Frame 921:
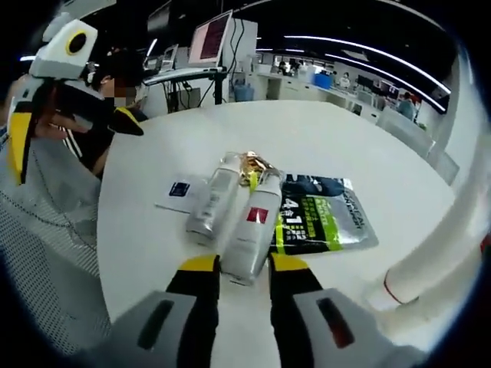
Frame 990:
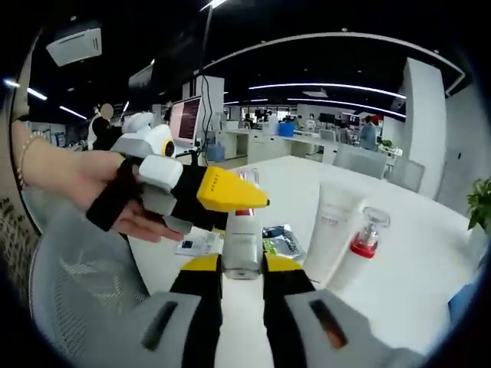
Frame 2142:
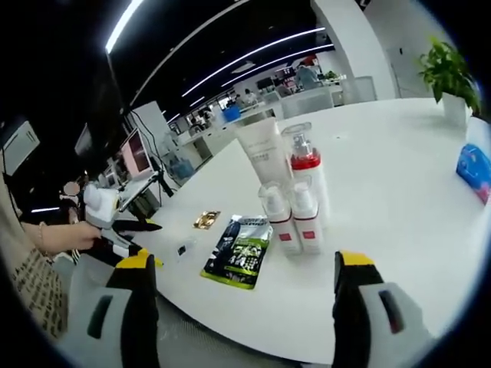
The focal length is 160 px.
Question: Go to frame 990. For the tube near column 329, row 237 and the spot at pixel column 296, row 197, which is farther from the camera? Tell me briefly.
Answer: the spot at pixel column 296, row 197

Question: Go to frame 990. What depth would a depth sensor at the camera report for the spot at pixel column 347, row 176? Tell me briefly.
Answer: Depth: 79.1 cm.

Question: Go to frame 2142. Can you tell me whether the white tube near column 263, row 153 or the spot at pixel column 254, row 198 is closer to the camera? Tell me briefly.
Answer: the white tube near column 263, row 153

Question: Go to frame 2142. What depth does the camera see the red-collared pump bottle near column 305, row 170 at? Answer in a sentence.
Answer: The camera is 18.6 cm from the red-collared pump bottle near column 305, row 170.

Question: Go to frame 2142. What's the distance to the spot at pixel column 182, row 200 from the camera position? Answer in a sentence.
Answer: The depth is 60.7 cm.

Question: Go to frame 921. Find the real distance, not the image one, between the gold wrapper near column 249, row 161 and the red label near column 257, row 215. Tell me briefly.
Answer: Just about 12.7 cm.

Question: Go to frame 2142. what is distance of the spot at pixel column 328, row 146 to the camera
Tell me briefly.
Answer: Around 46.0 cm.

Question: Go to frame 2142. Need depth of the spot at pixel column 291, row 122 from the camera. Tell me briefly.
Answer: Maybe 91.0 cm.

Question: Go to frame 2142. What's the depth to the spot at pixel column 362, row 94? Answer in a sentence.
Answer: It's roughly 119.3 cm from the lens.

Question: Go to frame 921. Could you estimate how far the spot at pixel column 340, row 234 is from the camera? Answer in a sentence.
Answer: The spot at pixel column 340, row 234 sits about 14.7 cm away.

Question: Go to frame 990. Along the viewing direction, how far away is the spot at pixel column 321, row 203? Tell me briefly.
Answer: 17.9 cm from the camera.

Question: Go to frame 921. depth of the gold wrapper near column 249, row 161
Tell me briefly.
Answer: Looks like 24.3 cm.

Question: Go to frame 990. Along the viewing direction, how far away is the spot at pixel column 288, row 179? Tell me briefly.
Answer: Roughly 72.0 cm.

